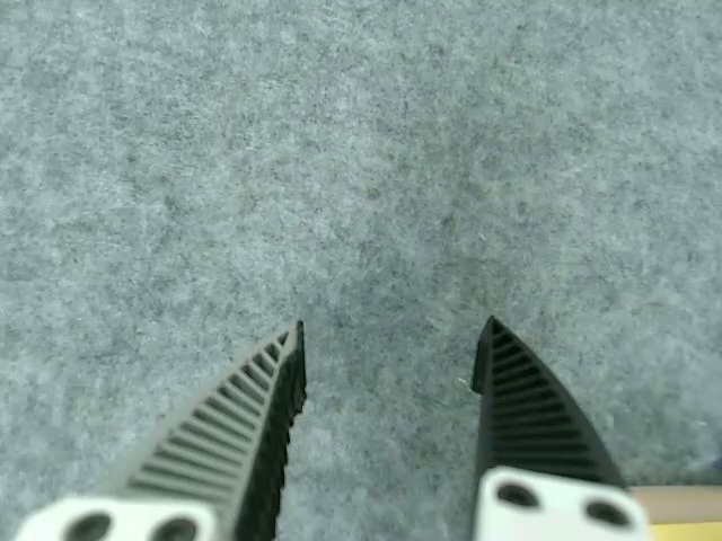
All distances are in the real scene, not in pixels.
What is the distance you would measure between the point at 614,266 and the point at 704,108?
0.073m

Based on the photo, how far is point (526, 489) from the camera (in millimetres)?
71

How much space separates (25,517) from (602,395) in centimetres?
17.5

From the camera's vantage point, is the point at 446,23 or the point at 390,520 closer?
the point at 390,520

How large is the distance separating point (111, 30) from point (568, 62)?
152 millimetres

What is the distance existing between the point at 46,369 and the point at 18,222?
0.042m

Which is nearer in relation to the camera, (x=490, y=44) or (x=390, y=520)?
(x=390, y=520)

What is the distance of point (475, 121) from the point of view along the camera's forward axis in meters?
0.173

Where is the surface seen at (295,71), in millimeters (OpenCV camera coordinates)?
(-18, -62, 165)

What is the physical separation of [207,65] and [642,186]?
15.2cm

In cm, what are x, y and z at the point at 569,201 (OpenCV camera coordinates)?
(7.5, -2.2, 17.5)

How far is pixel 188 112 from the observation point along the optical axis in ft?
0.515

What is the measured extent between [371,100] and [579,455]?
0.410ft

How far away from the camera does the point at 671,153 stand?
0.185m

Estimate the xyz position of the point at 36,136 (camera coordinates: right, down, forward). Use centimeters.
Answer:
(-9.1, -3.7, 14.9)

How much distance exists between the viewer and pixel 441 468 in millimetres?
156

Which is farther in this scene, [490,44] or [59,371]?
[490,44]

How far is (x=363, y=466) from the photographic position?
15.2 centimetres

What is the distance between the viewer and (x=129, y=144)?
6.00 inches

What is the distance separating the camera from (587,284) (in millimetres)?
172

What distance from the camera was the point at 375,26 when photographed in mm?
172
